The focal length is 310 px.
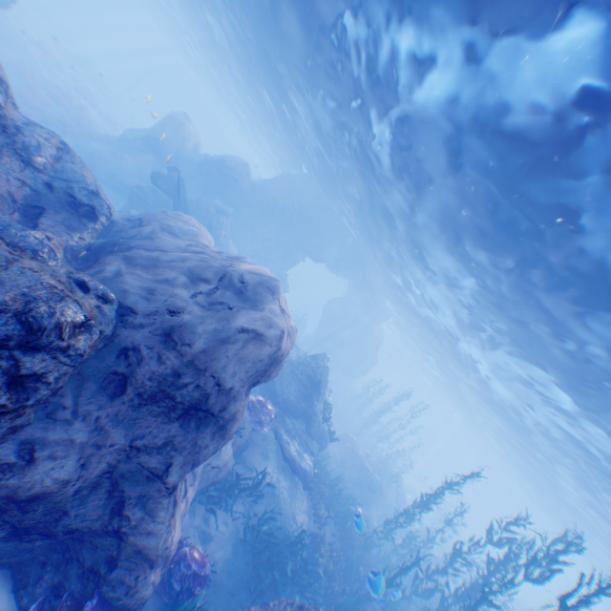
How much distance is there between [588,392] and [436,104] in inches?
501

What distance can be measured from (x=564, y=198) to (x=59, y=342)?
421 inches

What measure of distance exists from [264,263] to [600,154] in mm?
25693

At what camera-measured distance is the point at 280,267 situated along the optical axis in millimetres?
30984

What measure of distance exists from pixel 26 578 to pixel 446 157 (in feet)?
47.5

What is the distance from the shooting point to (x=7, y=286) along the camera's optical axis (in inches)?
132

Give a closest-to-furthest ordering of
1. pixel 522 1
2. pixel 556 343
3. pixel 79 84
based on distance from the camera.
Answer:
pixel 522 1
pixel 556 343
pixel 79 84

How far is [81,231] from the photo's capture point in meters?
7.04

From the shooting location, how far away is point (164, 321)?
5.43 meters

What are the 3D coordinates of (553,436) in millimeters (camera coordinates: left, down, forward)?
(-15522, 8224, 19141)

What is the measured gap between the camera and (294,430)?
14586mm

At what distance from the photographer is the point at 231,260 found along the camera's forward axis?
7969 millimetres

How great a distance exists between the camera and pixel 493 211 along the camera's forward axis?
10.3m

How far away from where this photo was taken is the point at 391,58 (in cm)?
966

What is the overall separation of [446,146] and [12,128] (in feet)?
37.5

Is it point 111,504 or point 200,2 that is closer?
point 111,504

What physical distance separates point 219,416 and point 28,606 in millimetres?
3884

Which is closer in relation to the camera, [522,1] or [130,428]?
[130,428]

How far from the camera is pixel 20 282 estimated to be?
11.6ft

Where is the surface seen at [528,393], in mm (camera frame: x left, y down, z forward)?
(-13157, 5212, 18031)

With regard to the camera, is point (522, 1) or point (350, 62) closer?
point (522, 1)

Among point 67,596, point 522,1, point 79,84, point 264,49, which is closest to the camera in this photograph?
point 67,596

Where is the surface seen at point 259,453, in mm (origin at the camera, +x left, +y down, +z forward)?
(1839, 5896, 12133)
